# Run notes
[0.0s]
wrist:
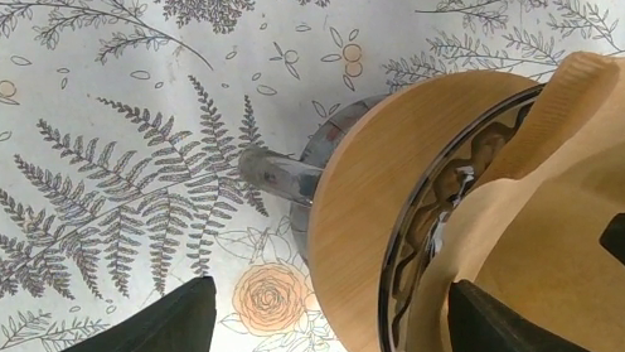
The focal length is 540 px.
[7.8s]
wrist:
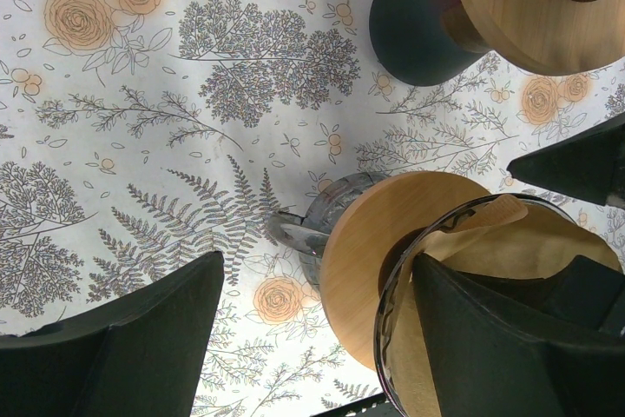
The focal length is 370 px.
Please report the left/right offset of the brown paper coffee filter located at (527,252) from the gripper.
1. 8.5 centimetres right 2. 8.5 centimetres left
1. 8.5 centimetres right
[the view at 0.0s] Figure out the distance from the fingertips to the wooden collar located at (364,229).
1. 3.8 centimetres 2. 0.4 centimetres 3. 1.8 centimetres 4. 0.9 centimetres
1. 3.8 centimetres
